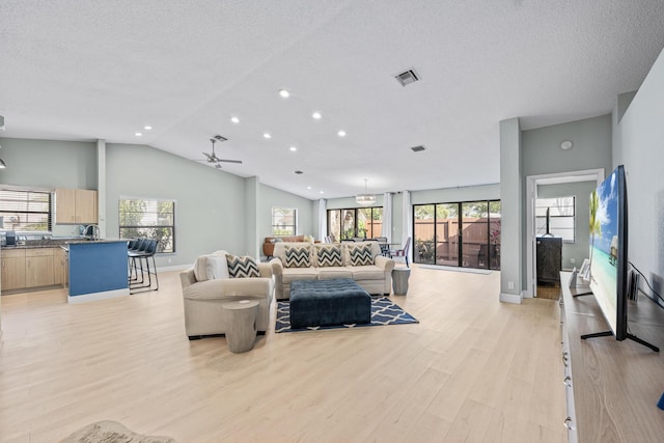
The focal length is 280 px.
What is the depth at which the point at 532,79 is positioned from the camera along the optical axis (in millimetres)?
3369

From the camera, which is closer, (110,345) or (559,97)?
(110,345)

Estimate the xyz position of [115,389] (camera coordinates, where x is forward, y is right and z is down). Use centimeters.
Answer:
(217, -165, 128)

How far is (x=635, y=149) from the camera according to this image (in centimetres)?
280

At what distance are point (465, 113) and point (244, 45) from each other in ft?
10.6

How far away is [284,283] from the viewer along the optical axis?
14.7 ft

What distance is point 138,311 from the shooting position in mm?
4117

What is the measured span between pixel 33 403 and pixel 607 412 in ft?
10.7

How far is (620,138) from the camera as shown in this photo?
3.50 m

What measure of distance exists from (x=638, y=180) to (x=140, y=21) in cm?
490

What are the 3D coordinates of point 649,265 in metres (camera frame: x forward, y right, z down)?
(2.26, 2.53, 0.35)

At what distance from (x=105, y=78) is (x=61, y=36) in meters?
0.93

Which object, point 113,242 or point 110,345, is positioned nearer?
point 110,345

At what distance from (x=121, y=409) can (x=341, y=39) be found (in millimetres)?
3694

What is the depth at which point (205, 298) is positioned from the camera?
3.10 metres

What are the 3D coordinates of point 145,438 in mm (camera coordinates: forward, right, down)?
(1657, -1086, 1265)

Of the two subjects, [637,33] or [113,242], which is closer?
[637,33]

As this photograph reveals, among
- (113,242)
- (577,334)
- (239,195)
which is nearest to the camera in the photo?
(577,334)

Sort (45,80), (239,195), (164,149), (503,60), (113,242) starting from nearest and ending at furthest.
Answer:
(503,60), (45,80), (113,242), (164,149), (239,195)

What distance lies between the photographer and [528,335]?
3111mm

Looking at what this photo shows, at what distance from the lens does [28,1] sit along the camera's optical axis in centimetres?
242

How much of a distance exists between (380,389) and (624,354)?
1431 mm

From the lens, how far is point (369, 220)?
11289 millimetres
